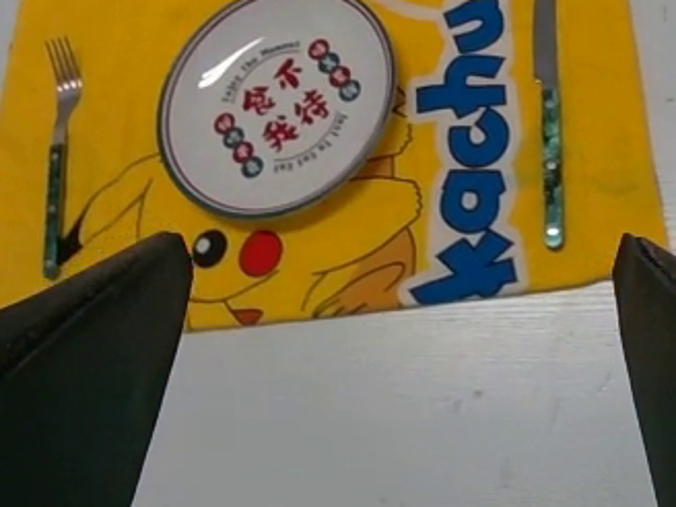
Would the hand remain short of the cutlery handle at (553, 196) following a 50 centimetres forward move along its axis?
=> no
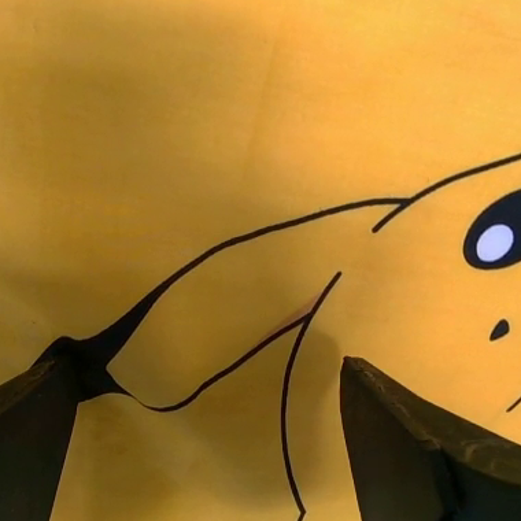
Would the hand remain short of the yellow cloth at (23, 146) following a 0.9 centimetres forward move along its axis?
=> yes
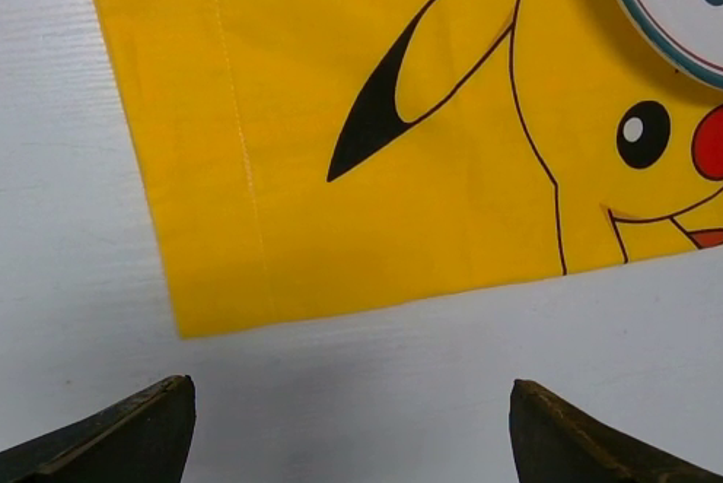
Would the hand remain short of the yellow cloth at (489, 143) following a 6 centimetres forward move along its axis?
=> yes
